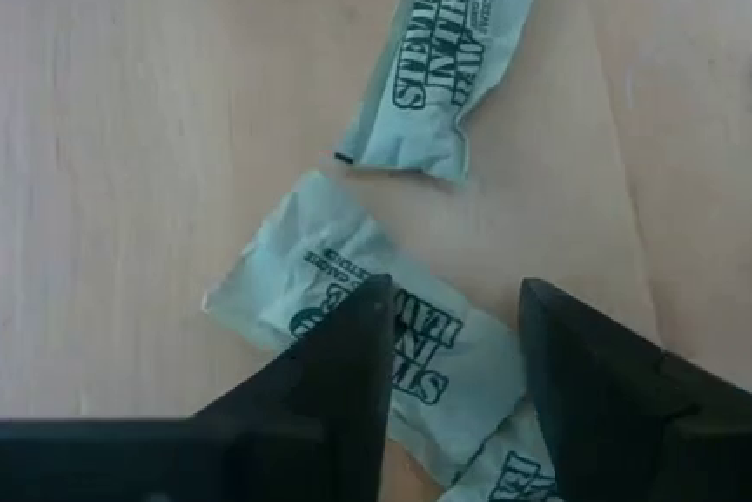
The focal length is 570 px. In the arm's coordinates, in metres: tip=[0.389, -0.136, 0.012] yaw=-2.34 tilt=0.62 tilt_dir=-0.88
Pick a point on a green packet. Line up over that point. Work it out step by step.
Green packet: at (462, 13)
Where the gripper would land: (459, 306)
Error right in the image ≈ 0.001 m
Error up in the image ≈ 0.059 m
Image right, in the arm's axes = (cos(yaw), sin(yaw)) = (cos(-2.34), sin(-2.34)) = (-0.696, -0.718)
Image up, in the arm's axes = (-sin(yaw), cos(yaw)) = (0.718, -0.696)
Move = error right × image right + error up × image up = 0.001 × (-0.696, -0.718) + 0.059 × (0.718, -0.696) = (0.042, -0.042) m
New position = tip + move = (0.389, -0.136) + (0.042, -0.042) = (0.431, -0.178) m
Length of the move = √(0.042² + (-0.042)²) = 0.059 m
Lined up to begin with (within 0.02 m)? 0.059 ≥ 0.02, so no
